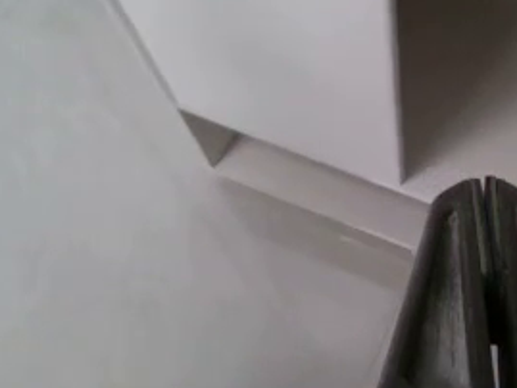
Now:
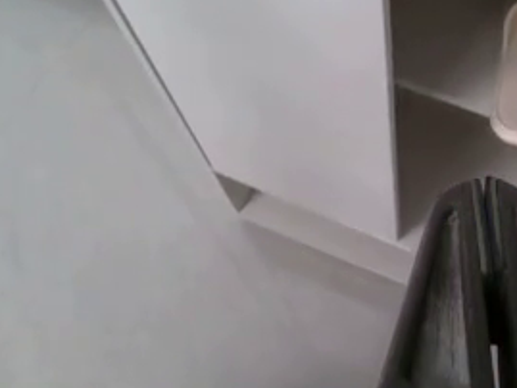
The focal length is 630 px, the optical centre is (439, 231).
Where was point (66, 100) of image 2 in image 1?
[20, 50]
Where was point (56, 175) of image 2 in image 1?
[5, 131]
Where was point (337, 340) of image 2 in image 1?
[331, 317]
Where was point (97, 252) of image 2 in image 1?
[48, 217]
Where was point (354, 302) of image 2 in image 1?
[351, 272]
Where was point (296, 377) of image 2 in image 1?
[283, 361]
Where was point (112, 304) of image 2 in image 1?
[66, 278]
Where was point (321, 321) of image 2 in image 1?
[313, 295]
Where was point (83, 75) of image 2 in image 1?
[41, 22]
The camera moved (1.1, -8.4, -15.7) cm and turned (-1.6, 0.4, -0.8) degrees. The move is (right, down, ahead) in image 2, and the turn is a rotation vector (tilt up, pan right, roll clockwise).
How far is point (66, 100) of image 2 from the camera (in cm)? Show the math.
Same point in image 1: (20, 50)
Lens distortion: small
Corrected for the turn = (20, 50) rotated by (1.6, -0.4, 0.8) degrees = (13, 24)
Shift in y = 24 - 100 = -76 px
Pixels from centre = 24 - 231 = -207 px
Depth = (focal length · move down - pixels from centre · move ahead) / shift = (630 · (-8.4) - (-207) · (-15.7)) / (-76) = (-5292 - 3249.9) / (-76) = -8541.9 / (-76) = 112.4 cm
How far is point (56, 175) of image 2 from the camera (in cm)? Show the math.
Same point in image 1: (5, 131)
Lens distortion: too large to triangulate
Estimated depth ≈ 105.1 cm
